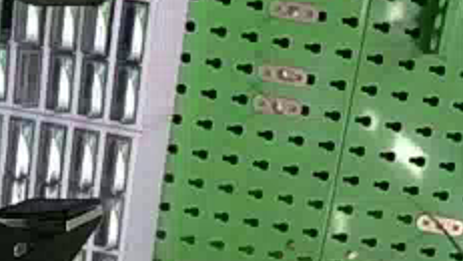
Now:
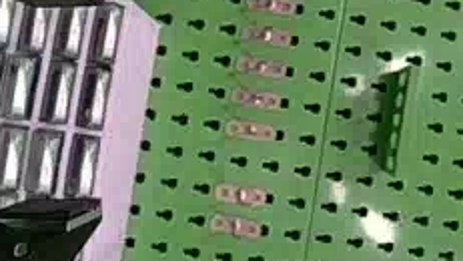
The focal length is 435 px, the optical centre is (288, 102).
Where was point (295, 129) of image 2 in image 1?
[338, 11]
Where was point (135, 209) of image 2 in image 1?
[181, 88]
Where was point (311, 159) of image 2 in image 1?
[353, 41]
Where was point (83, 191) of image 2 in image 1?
[134, 53]
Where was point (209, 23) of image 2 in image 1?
out of view
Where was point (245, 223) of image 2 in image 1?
[286, 103]
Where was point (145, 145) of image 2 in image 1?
[190, 25]
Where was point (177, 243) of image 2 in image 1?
[221, 121]
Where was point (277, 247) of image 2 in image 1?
[317, 127]
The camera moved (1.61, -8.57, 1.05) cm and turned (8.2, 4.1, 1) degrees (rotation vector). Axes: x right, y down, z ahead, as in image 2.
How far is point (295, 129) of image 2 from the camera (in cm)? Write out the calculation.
Same point in image 1: (338, 11)
Lens distortion: small
Corrected for the turn = (338, 11) rotated by (-8.2, -4.1, -1) degrees = (305, 74)
Disparity in y = 74 - 129 = -55 px
Pixels from centre = 74 - 102 = -28 px
Depth = (focal length · move down - pixels from centre · move ahead) / disparity = (435 · (-8.57) - (-28) · 1.05) / (-55) = (-3727.95 - (-29.4)) / (-55) = -3698.55 / (-55) = 67.2 cm
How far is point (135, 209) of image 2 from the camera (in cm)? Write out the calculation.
Same point in image 1: (181, 88)
Lens distortion: small
Corrected for the turn = (181, 88) rotated by (-8.2, -4.1, -1) degrees = (147, 153)
Disparity in y = 153 - 209 = -56 px
Pixels from centre = 153 - 102 = 51 px
Depth = (focal length · move down - pixels from centre · move ahead) / disparity = (435 · (-8.57) - 51 · 1.05) / (-56) = (-3727.95 - 53.55) / (-56) = -3781.5 / (-56) = 67.5 cm
